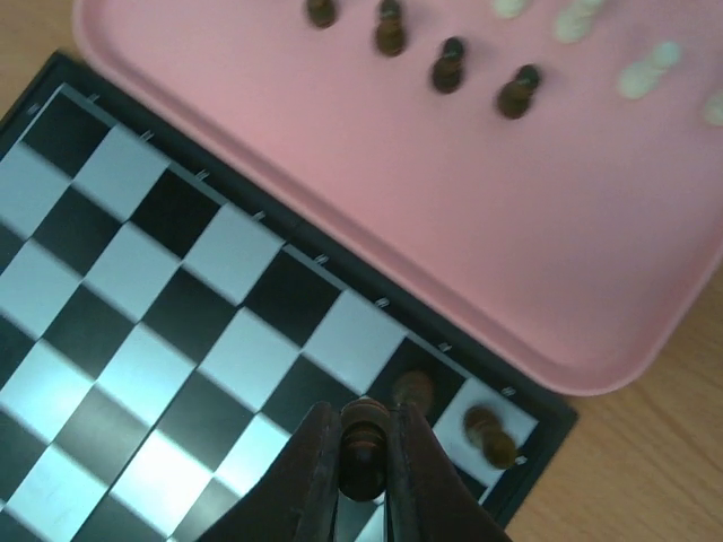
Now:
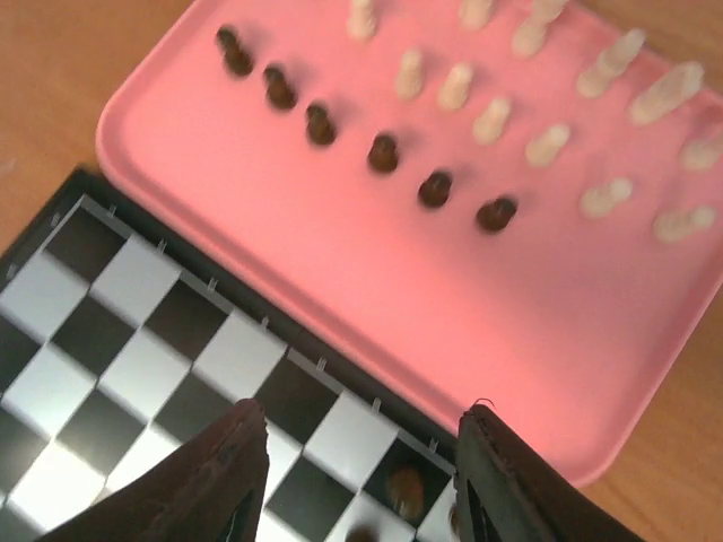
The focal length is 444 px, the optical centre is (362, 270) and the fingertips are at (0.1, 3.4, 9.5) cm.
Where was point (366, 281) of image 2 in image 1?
[370, 174]
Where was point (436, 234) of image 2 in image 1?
[446, 122]
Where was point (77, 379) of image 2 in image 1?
[61, 277]
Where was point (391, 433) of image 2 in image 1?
[399, 333]
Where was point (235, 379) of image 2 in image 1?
[228, 276]
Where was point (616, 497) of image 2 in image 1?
[648, 407]
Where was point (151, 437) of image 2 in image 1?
[141, 336]
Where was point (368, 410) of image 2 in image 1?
[374, 310]
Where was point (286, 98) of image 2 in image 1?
out of view
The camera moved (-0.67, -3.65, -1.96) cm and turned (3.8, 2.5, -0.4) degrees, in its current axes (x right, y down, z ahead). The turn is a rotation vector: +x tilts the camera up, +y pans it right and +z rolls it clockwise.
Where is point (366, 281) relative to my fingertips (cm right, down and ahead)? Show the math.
Same point in image 1: (370, 174)
Lens distortion: small
Corrected for the turn = (370, 174) rotated by (-3.8, -2.5, 0.4) degrees = (351, 204)
Parallax in y = 204 - 281 = -77 px
Pixels from centre = 204 - 270 = -66 px
Depth = (focal length × move down - pixels from centre × move ahead) / parallax = (444 × (-3.65) - (-66) × (-1.96)) / (-77) = (-1620.6 - 129.36) / (-77) = -1749.96 / (-77) = 22.7 cm
Right of the camera = (x - centre x) × depth / focal length = (366 - 362) × 22.7 / 444 = 0.2 cm
Down from the camera = (y - centre y) × depth / focal length = (281 - 270) × 22.7 / 444 = 0.6 cm
Offset = (right, down, depth) - fingertips = (0.2, 0.6, 22.7) - (0.1, 3.4, 9.5) = (0.1, -2.8, 13.2) cm
Between the fingers? no
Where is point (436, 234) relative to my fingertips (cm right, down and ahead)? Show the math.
Same point in image 1: (446, 122)
Lens distortion: small
Corrected for the turn = (446, 122) rotated by (-3.8, -2.5, 0.4) degrees = (426, 155)
Parallax in y = 155 - 234 = -79 px
Pixels from centre = 155 - 270 = -115 px
Depth = (focal length × move down - pixels from centre × move ahead) / parallax = (444 × (-3.65) - (-115) × (-1.96)) / (-79) = (-1620.6 - 225.4) / (-79) = -1846 / (-79) = 23.4 cm
Right of the camera = (x - centre x) × depth / focal length = (436 - 362) × 23.4 / 444 = 3.9 cm
Down from the camera = (y - centre y) × depth / focal length = (234 - 270) × 23.4 / 444 = -1.9 cm
Offset = (right, down, depth) - fingertips = (3.9, -1.9, 23.4) - (0.1, 3.4, 9.5) = (3.8, -5.3, 13.9) cm
Between the fingers? no
